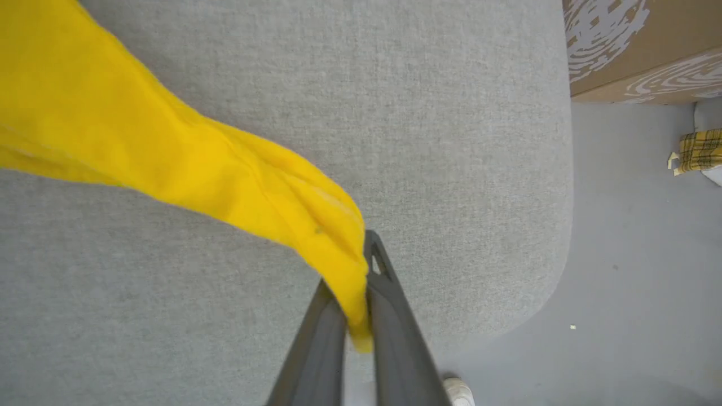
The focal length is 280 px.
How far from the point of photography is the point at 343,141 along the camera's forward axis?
0.13 meters

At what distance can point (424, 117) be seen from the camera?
0.15 metres

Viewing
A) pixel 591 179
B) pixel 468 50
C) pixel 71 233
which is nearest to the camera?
pixel 71 233

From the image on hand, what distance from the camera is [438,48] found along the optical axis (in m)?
0.15

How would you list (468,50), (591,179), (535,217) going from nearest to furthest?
(468,50) < (535,217) < (591,179)

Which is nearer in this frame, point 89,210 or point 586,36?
point 89,210

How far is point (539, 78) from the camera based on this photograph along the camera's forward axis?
0.17m

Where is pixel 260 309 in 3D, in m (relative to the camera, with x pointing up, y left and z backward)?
(-0.049, 0.045, -0.127)

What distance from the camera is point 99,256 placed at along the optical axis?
10.7 cm

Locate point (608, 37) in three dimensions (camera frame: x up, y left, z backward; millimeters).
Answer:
(308, -465, -490)

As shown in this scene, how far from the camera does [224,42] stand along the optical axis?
0.12 m

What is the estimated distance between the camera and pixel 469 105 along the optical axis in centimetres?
15.5

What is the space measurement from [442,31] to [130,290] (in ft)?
0.64

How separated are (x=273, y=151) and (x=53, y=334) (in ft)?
0.37

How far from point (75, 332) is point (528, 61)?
0.880ft

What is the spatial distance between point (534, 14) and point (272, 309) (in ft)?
0.77

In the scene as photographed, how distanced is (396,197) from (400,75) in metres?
0.06

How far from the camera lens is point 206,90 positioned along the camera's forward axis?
0.11 meters

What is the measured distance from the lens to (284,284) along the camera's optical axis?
129 mm

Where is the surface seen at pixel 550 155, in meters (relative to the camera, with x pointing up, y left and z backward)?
(0.030, -0.124, -0.178)

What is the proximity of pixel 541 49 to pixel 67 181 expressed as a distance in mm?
259

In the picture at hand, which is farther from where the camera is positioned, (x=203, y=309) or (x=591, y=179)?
(x=591, y=179)

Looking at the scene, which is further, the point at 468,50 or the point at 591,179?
the point at 591,179
